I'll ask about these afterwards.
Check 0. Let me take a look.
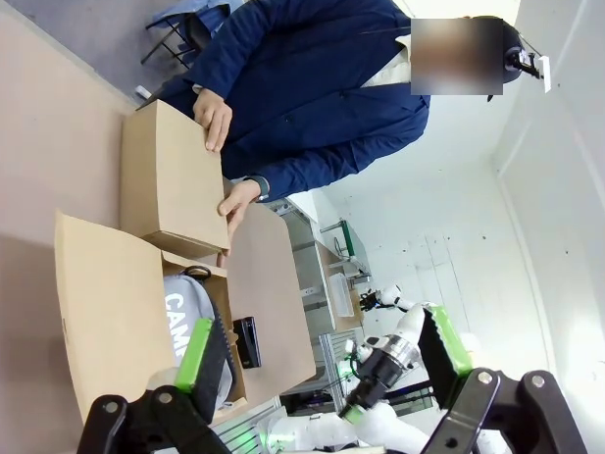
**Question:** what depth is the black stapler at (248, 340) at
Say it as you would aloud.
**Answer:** seventy-seven centimetres

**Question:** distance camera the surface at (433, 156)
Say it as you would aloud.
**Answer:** three hundred forty centimetres

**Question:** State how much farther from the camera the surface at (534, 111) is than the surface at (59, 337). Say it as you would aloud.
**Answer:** two hundred sixteen centimetres

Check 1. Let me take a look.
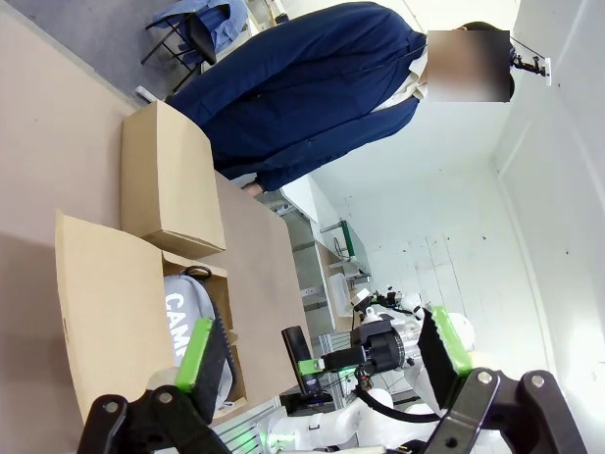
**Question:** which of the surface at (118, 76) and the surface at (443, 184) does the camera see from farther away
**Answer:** the surface at (443, 184)

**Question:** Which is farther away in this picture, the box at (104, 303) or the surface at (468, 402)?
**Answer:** the box at (104, 303)

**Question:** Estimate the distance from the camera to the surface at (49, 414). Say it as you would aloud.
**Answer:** twenty-nine centimetres

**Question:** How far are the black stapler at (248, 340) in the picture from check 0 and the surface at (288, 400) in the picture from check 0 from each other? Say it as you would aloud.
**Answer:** one hundred eighty-one centimetres

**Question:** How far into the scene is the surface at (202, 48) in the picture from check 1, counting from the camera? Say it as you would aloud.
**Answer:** two hundred three centimetres

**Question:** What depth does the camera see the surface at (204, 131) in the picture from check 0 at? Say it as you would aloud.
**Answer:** sixty-eight centimetres

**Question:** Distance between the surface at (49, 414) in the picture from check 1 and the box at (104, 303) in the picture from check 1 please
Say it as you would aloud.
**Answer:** sixteen centimetres

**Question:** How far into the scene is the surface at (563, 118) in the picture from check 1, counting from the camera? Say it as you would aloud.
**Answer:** two hundred thirteen centimetres

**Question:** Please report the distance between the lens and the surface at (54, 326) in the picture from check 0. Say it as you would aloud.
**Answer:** thirty-four centimetres

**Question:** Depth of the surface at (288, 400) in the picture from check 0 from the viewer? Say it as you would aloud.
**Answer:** two hundred thirty centimetres

